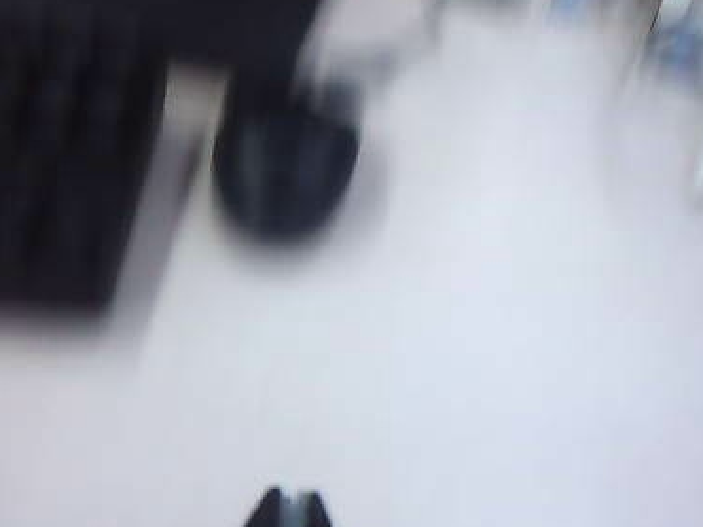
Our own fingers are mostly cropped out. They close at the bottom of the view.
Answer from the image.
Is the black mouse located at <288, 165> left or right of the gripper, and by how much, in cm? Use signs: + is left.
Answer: +2.8
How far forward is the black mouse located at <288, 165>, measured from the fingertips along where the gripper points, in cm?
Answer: 23.5
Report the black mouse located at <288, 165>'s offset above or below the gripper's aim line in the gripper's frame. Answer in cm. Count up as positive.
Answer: -9.1
